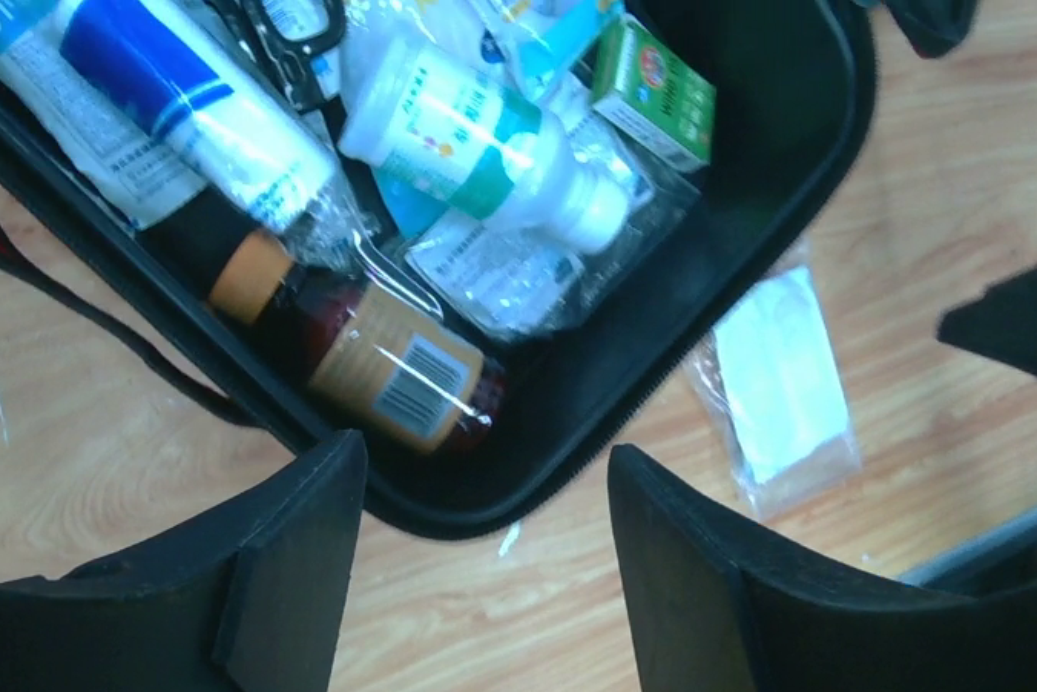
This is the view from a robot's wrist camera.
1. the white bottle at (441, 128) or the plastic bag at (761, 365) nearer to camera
the white bottle
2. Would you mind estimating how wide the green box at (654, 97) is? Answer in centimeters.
3.6 centimeters
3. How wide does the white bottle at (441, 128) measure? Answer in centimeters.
4.1 centimeters
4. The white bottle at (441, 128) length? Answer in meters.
0.101 meters
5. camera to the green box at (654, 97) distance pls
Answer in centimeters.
24.9 centimeters
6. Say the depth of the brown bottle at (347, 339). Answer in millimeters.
207 millimeters
